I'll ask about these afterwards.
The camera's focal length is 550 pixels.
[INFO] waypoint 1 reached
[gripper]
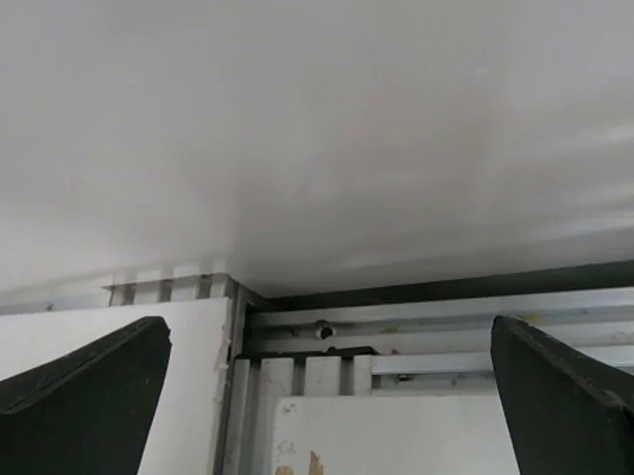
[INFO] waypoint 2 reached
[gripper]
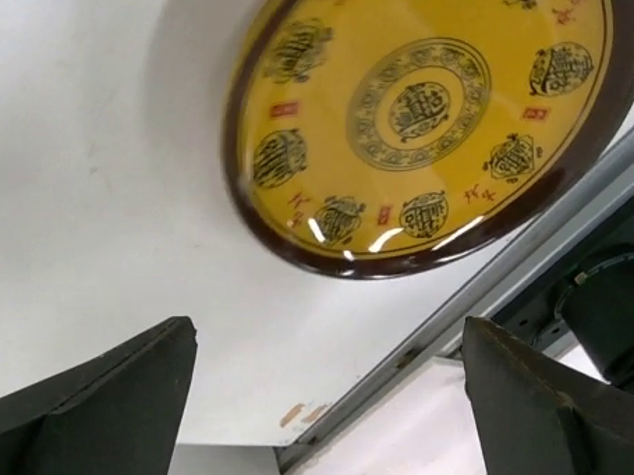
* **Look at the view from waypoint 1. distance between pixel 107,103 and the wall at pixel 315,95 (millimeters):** 76
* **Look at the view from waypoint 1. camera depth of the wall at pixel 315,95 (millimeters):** 193
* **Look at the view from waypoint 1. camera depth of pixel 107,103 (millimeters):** 204
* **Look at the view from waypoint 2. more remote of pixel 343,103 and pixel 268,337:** pixel 268,337
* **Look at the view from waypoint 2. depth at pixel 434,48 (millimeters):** 188
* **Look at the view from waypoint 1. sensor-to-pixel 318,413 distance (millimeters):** 278
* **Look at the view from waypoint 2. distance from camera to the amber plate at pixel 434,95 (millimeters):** 203
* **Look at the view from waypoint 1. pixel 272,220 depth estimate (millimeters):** 282
